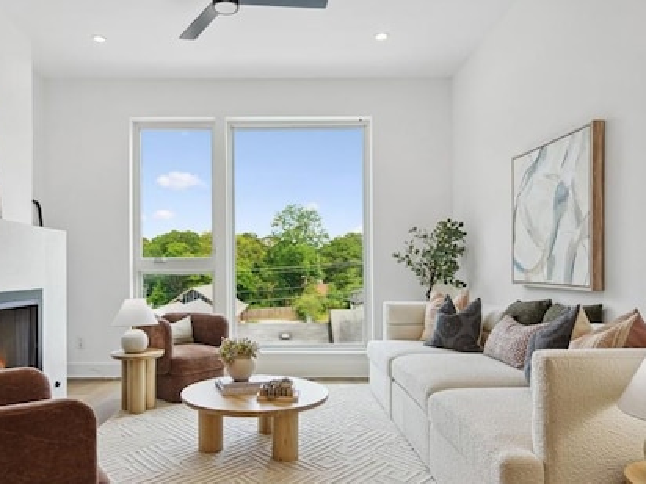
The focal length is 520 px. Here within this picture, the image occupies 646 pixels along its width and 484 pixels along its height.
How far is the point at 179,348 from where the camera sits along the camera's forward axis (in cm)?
430

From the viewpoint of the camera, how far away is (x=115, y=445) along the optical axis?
10.1 feet

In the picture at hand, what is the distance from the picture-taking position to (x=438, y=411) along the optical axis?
2.53 m

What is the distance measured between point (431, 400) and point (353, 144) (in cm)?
331

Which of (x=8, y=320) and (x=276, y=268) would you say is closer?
(x=8, y=320)

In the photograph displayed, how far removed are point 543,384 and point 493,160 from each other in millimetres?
2883

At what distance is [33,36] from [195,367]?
2980mm

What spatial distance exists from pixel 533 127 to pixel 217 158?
9.52 feet

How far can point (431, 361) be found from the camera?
3.29m

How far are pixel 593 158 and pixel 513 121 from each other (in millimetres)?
1139

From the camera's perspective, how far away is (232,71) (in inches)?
195

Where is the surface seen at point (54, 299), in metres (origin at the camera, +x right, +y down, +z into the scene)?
(-2.10, 0.45, 3.86)

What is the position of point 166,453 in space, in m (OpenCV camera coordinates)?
(-0.94, 1.27, 2.97)

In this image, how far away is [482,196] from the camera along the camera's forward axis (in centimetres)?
458

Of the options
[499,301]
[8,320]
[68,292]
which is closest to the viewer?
[8,320]

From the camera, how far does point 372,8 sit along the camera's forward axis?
152 inches

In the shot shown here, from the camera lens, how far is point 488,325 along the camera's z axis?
3868 mm

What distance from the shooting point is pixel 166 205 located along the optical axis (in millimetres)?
5188

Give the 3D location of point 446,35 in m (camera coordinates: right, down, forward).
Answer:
(0.98, -1.66, 4.37)

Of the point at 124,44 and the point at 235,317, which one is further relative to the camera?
the point at 235,317

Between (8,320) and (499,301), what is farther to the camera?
(499,301)

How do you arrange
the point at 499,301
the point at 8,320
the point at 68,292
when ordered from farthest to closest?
1. the point at 68,292
2. the point at 499,301
3. the point at 8,320

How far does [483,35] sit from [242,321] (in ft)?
11.1
